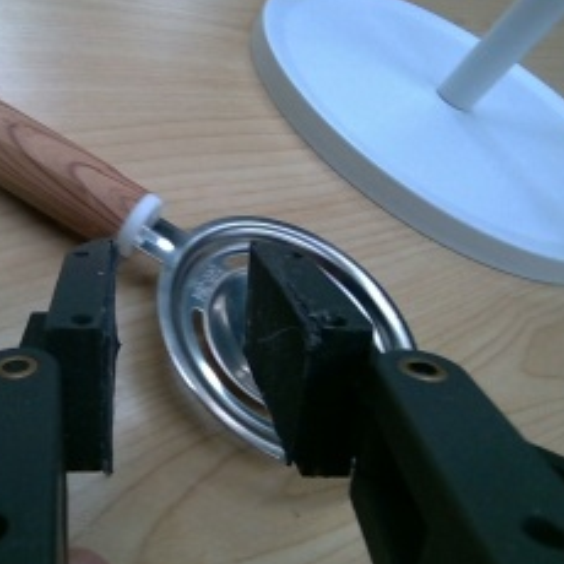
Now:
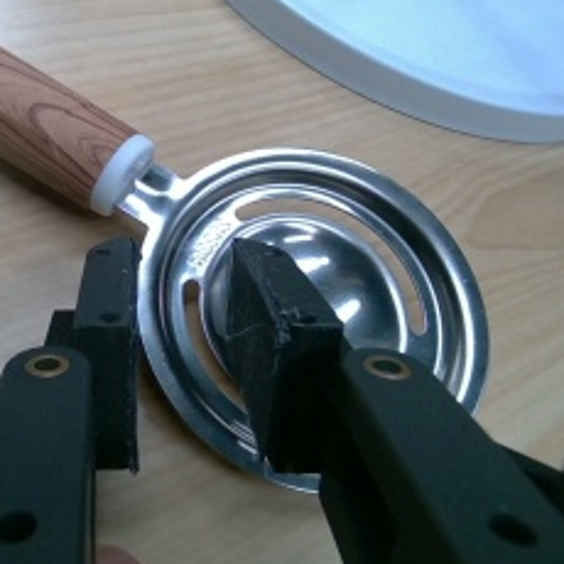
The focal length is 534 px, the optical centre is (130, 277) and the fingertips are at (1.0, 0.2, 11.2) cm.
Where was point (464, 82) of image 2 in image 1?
[508, 230]
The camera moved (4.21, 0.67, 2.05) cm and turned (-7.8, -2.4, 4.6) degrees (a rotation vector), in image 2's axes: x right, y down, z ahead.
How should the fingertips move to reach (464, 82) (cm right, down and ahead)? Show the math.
Same point in image 1: (508, 230)
Lens distortion: small
Corrected for the turn = (508, 230) rotated by (7.8, 2.4, -4.6) degrees = (545, 119)
Parallax in x = 545 − 464 = 81 px
Pixels from centre = 545 − 130 = 415 px
Depth = (focal length × move right − pixels from centre × move ahead) / parallax = (534 × 4.21 − 415 × 2.05) / 81 = (2248.14 − 850.75) / 81 = 1397.39 / 81 = 17.3 cm
Right of the camera ≈ 11.0 cm
Down from the camera ≈ -6.4 cm
Offset = (right, down, depth) − fingertips = (11.0, -6.4, 17.3) − (1.0, 0.2, 11.2) = (10.0, -6.6, 6.1) cm
Would the fingertips close on that exact spot? no
